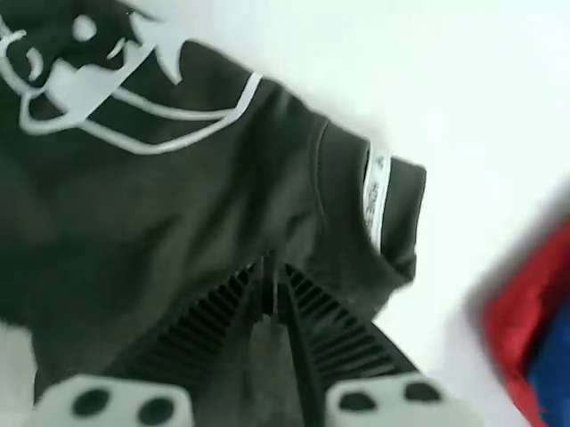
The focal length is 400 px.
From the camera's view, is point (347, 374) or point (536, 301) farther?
point (536, 301)

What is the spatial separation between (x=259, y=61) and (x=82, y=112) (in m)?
0.086

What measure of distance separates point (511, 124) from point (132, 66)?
193mm

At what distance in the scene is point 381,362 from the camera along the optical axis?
0.085m

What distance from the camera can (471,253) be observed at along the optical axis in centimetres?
21.3

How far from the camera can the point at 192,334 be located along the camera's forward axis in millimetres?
96

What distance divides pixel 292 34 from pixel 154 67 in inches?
2.70

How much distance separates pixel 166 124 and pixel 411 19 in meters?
0.134

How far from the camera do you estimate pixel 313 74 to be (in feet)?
0.661

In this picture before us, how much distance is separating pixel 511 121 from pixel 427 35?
0.207 ft

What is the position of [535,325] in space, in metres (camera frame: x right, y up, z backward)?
(0.113, -0.052, -0.189)

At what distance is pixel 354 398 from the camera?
0.241 ft

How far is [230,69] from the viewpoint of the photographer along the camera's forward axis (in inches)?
7.51

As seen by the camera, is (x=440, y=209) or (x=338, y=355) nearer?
(x=338, y=355)

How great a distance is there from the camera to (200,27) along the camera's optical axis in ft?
0.639

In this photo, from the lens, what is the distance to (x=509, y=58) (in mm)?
211

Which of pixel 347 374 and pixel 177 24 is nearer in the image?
pixel 347 374

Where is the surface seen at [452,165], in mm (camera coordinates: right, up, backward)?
(83, 25, -210)

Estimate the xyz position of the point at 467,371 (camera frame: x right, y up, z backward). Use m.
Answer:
(0.092, -0.084, -0.215)

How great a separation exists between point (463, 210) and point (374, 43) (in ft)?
0.321

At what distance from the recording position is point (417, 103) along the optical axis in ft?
0.680
